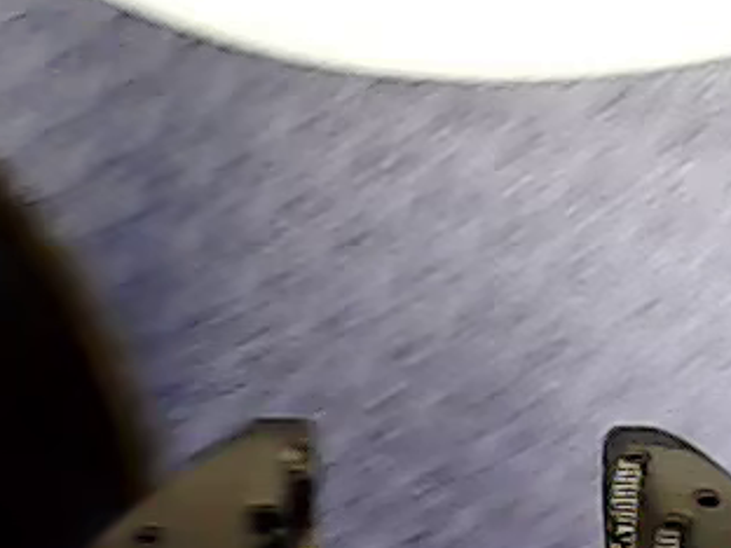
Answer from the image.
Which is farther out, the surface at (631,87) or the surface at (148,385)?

surface at (148,385)

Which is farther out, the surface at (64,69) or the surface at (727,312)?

surface at (64,69)

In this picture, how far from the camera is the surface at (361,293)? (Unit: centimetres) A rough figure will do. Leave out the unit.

20

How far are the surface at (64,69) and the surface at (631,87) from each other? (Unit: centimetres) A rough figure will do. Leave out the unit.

9

